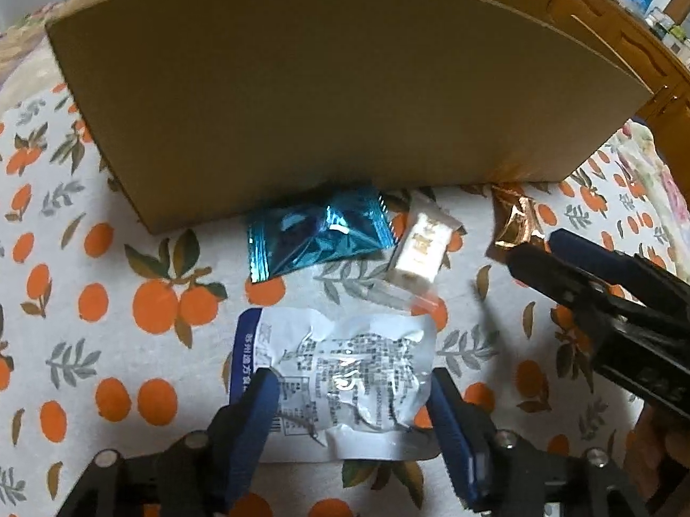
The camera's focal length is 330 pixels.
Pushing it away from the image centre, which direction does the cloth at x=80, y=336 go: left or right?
Left

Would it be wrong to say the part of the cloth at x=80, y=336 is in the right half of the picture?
Yes

